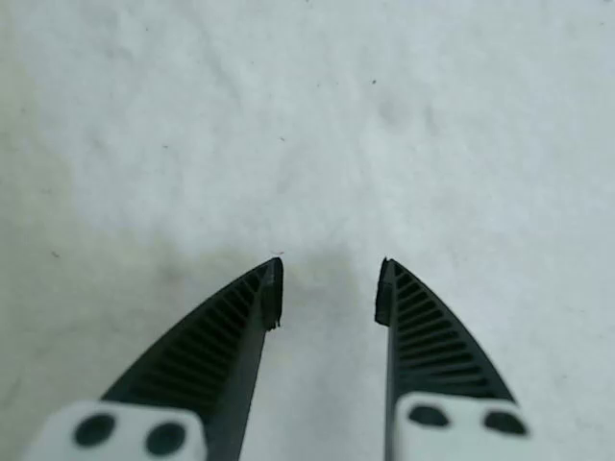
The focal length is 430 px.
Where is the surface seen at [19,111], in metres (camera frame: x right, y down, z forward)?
(-0.097, -0.039, 0.141)

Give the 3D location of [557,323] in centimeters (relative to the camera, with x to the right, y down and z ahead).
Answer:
(9.5, 3.6, 17.1)

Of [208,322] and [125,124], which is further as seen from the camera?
[125,124]

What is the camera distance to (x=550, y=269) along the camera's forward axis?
172 millimetres

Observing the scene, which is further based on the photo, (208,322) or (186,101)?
(186,101)

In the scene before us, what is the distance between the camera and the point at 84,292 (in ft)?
0.464

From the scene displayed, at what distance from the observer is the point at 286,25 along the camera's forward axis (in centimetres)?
15.4

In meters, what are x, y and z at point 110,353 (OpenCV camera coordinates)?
(-0.067, 0.040, 0.142)

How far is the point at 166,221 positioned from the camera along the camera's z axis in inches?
5.77

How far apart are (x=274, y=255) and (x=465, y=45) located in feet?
0.353

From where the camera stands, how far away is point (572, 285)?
6.81 inches

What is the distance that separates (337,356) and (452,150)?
0.089 meters

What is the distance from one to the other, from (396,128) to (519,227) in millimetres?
62

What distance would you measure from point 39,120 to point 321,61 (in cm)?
9.7

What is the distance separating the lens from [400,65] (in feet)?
0.534

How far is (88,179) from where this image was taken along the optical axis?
0.144 m

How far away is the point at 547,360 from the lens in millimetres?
169

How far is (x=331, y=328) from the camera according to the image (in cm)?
15.7

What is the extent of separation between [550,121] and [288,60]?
10.6cm

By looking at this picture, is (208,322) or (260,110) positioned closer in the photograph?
(208,322)

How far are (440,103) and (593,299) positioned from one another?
0.099 meters
